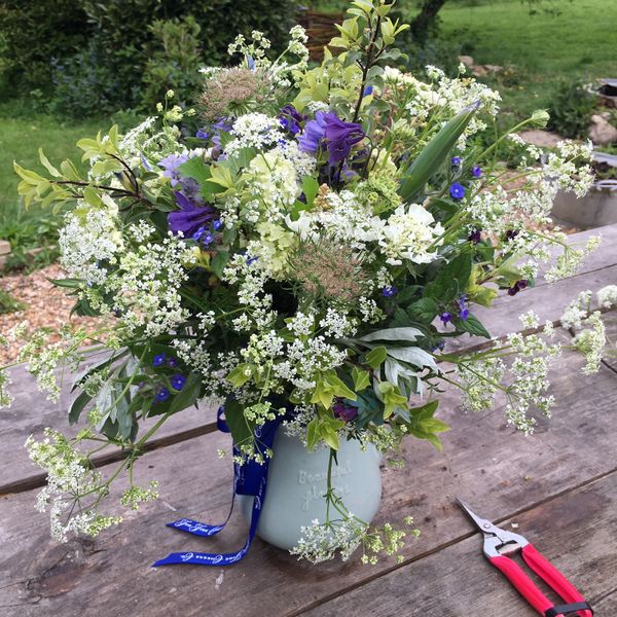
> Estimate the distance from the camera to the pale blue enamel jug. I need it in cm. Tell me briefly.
It's about 104.3 cm away.
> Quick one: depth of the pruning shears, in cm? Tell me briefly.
Roughly 107.0 cm from the viewpoint.
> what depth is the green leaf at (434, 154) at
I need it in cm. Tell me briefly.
Estimated at 91.3 cm.
